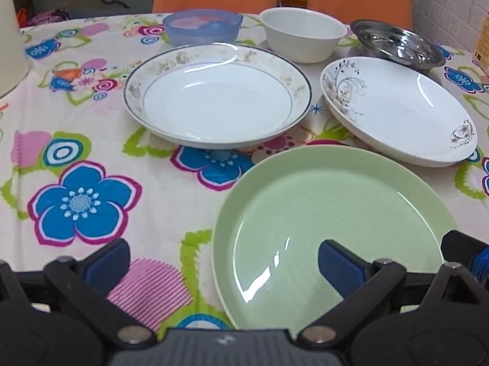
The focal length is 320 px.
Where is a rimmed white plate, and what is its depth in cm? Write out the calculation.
Pixel: (208, 96)
Endpoints: (124, 96), (311, 96)
Span in pixels = 311 − 124 = 187 px
Physical span ≈ 17.0 cm
Distance from the camera = focal length × physical span ÷ span in pixels = 320 × 17.0 ÷ 187 = 29.1 cm
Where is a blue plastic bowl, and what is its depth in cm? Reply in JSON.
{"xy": [205, 20], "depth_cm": 40.5}
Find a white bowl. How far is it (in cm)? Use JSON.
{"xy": [314, 27], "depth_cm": 41.1}
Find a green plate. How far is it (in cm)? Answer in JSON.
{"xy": [304, 197], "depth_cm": 23.0}
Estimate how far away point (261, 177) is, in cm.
22.8
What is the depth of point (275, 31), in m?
0.347
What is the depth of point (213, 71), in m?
0.343
